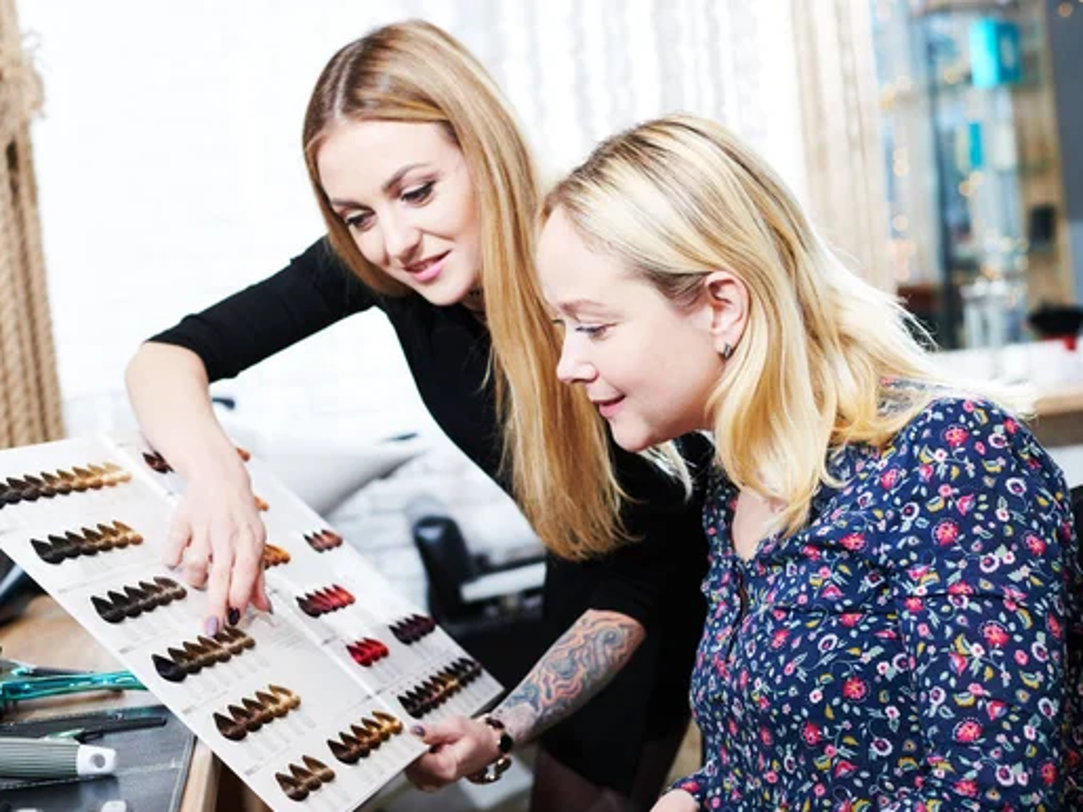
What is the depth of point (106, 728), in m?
1.242
